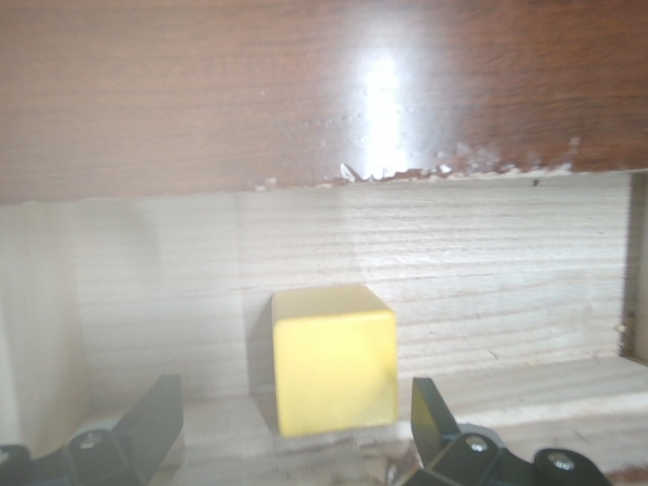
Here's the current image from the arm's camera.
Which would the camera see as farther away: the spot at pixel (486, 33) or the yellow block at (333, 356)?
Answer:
The yellow block at (333, 356).
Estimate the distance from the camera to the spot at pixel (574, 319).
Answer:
Approximately 227 mm.
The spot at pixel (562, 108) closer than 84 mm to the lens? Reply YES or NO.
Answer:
NO.
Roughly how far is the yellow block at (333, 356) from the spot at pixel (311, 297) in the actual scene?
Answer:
Approximately 36 mm.
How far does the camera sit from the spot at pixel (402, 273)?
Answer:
Approximately 208 mm.
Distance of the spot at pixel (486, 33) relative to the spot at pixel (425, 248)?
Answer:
Approximately 112 mm.
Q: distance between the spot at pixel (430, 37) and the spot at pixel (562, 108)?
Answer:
Approximately 49 mm.
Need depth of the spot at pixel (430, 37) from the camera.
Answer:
Approximately 116 mm.
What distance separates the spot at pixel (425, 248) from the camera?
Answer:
Approximately 208 mm.
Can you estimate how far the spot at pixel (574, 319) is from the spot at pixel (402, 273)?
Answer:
Approximately 110 mm.
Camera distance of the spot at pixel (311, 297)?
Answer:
Approximately 185 mm.
